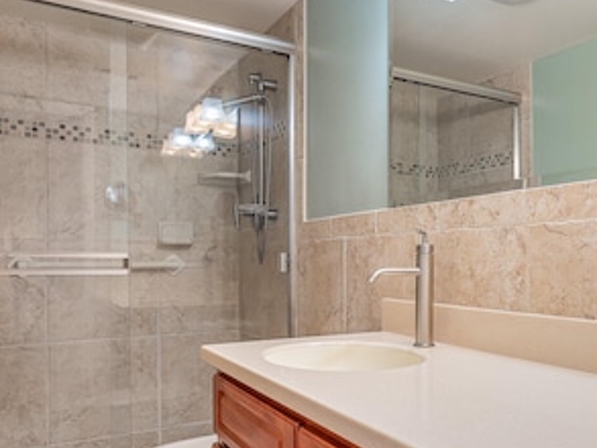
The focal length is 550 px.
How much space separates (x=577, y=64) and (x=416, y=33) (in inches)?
28.1

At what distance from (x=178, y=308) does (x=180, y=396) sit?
0.42 m

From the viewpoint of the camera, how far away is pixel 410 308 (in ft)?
5.01

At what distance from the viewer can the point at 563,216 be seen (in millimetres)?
1041

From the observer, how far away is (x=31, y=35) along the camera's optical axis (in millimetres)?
2757

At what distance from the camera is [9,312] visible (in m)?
2.68

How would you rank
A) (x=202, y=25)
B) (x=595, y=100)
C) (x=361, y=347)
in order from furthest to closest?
(x=202, y=25) → (x=361, y=347) → (x=595, y=100)

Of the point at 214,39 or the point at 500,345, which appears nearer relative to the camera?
the point at 500,345

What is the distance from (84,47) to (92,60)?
6 centimetres

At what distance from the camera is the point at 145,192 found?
2875 mm

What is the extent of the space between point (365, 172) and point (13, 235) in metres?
1.57

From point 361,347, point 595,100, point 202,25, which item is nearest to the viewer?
point 595,100

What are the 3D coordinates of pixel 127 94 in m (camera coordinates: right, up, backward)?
(-0.74, 0.59, -2.88)

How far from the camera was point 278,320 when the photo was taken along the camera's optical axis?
2.59 metres

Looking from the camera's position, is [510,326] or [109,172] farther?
[109,172]

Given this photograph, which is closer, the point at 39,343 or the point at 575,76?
the point at 575,76

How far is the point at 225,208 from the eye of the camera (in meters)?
2.96

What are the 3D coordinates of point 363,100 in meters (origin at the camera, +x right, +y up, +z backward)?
(0.25, 0.44, -2.04)

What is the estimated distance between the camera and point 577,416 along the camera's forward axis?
2.12ft

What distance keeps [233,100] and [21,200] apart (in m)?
1.00

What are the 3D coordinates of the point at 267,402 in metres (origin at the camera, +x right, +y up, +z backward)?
(-0.05, -0.34, -1.07)

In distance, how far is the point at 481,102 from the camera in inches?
55.2

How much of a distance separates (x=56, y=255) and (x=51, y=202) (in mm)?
238
